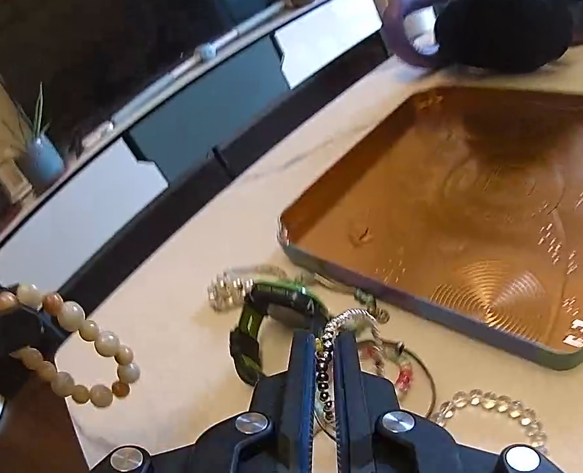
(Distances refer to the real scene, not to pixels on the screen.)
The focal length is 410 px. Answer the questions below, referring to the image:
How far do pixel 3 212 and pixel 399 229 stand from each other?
1.20 m

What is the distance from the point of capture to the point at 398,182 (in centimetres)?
32.3

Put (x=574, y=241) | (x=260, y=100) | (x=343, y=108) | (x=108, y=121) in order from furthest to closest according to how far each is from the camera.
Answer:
1. (x=260, y=100)
2. (x=108, y=121)
3. (x=343, y=108)
4. (x=574, y=241)

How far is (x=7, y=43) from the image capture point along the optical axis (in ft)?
2.94

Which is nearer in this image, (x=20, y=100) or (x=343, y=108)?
(x=343, y=108)

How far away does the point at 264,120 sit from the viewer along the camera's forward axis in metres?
1.47

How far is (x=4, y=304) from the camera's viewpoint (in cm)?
13.7

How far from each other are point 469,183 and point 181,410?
0.860 feet

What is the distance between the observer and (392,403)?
8.4 cm

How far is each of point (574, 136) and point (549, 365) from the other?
0.21 m

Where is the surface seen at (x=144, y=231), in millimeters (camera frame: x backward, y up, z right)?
(-1231, 16, -469)

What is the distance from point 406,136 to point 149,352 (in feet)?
0.98

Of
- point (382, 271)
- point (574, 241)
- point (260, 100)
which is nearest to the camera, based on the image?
point (574, 241)

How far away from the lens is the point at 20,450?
942 millimetres

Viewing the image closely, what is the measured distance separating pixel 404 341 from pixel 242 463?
16.4 centimetres

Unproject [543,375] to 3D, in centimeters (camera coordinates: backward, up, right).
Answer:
(-16.2, -6.9, 12.2)

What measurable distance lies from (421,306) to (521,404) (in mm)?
79

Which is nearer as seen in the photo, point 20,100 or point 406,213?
point 406,213

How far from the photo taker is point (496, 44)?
348 millimetres

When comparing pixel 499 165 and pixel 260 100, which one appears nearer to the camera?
pixel 499 165

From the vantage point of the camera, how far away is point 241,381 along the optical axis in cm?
24.5

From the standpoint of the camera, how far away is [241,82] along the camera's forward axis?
1.28 m

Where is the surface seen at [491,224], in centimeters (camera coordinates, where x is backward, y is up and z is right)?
(-24.6, 0.8, 13.2)
